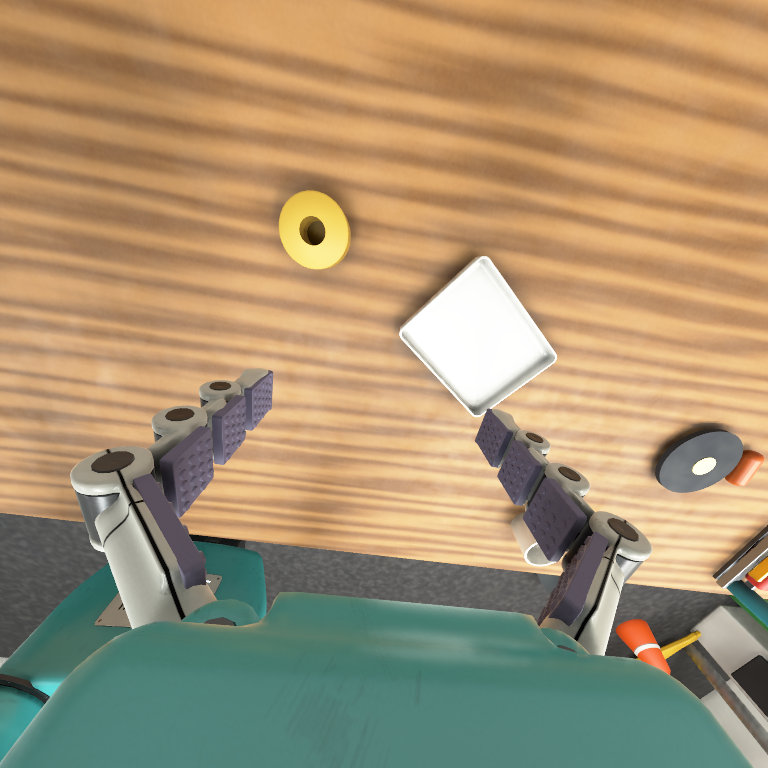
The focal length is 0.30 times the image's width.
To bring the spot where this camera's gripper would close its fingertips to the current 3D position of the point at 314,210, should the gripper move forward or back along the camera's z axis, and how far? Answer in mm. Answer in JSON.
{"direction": "forward", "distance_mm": 135}

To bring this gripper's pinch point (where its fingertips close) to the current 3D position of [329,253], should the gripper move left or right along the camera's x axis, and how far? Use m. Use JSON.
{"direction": "left", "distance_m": 0.059}

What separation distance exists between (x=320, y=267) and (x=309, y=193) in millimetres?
71

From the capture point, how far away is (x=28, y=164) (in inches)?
11.43

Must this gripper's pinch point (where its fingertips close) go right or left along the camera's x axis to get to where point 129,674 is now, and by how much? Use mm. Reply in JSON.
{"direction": "left", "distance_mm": 25}

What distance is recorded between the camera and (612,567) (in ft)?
0.24

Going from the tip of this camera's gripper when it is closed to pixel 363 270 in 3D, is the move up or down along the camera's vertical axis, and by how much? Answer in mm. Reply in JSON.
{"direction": "up", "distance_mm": 156}

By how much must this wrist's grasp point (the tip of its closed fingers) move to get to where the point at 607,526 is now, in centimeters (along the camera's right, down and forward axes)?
(7.0, 3.0, -6.7)

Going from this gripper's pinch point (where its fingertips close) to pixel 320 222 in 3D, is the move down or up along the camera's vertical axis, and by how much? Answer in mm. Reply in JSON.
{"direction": "up", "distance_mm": 203}

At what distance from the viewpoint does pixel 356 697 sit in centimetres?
3.0

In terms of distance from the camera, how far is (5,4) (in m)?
0.24

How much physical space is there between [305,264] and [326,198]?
0.07 meters

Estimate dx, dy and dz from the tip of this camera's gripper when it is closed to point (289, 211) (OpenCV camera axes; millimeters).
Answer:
(-98, -196, 136)

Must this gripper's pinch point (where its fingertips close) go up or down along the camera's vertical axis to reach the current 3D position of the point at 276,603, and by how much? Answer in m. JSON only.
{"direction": "down", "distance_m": 0.020}

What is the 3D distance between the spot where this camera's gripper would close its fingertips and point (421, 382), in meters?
0.26

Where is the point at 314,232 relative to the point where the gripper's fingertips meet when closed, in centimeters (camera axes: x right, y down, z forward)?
(-8.1, -19.4, 17.2)

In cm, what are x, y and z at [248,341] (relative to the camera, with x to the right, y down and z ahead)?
(-18.8, -5.9, 37.3)

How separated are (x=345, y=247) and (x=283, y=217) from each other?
0.231ft

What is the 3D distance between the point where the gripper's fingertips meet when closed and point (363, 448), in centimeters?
31.7

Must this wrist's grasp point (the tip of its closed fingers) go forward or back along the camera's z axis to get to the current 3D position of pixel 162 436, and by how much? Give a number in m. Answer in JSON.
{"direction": "back", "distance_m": 0.064}
